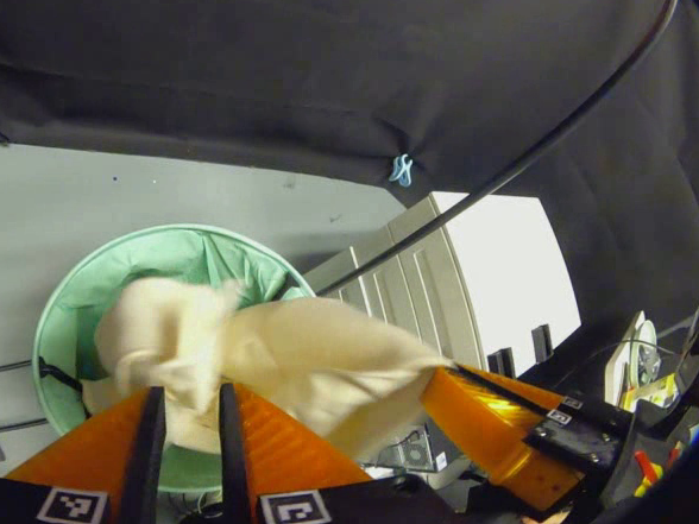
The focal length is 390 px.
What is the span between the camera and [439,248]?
0.66 m

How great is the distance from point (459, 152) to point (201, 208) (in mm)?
879

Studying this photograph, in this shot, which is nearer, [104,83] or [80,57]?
[80,57]

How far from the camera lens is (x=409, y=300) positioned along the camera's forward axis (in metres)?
0.72

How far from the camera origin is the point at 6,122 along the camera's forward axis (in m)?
0.59

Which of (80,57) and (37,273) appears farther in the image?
(37,273)

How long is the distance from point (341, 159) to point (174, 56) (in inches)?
26.84

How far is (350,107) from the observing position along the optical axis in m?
0.95

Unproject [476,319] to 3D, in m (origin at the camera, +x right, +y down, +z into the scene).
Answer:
(0.220, 0.108, 0.613)

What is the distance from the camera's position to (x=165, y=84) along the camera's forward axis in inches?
27.04

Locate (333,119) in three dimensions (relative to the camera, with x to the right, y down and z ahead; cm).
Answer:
(-2.2, -43.5, 98.1)

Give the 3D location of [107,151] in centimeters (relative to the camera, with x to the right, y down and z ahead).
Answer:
(-65.0, -35.1, 84.8)

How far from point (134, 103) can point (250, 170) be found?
1.637 ft

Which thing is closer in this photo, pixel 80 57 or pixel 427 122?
pixel 80 57

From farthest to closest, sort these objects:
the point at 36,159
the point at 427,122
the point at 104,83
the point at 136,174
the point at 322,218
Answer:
the point at 322,218, the point at 427,122, the point at 136,174, the point at 36,159, the point at 104,83

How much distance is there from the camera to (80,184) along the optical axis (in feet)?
2.61

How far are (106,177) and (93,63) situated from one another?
15.95 inches

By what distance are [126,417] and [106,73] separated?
0.82m

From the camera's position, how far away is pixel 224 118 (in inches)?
33.96

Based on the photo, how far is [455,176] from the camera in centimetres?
134.4

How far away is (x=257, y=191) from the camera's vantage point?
3.855ft

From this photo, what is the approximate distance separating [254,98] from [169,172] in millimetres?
383

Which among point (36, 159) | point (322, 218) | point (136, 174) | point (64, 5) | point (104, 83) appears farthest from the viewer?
point (322, 218)
